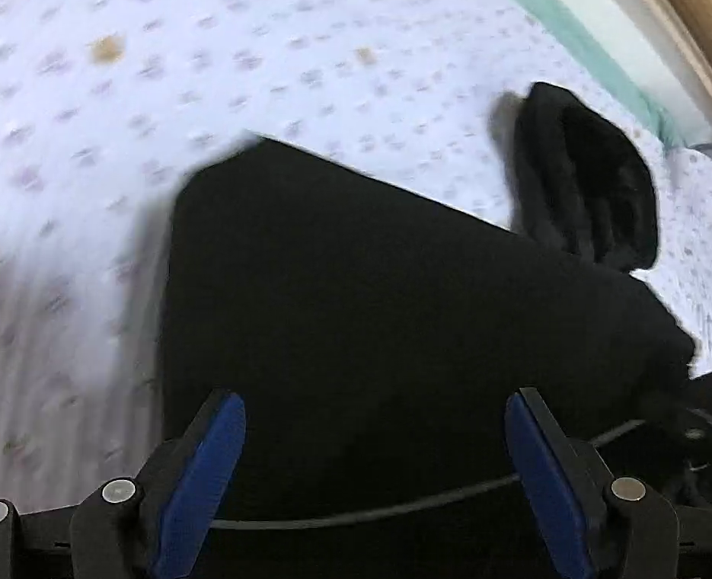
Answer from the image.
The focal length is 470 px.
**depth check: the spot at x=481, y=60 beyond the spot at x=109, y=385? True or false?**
True

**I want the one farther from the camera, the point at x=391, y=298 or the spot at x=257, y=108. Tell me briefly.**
My answer is the spot at x=257, y=108.

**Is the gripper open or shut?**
It is open.

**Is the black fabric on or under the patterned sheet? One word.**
On

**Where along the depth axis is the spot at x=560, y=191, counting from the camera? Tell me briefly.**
The spot at x=560, y=191 sits about 44 centimetres away.

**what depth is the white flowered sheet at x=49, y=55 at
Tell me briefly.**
Approximately 21 centimetres.

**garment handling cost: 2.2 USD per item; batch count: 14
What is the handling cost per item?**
2.2 USD

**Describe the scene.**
A large piece of black fabric, probably a garment, lies on a white surface with a small purplish print. A bunched part of black fabric sits at the upper right, and a pale curved line crosses the lower part of the cloth. Two dark gripper fingers with blue pads reach in from the bottom.

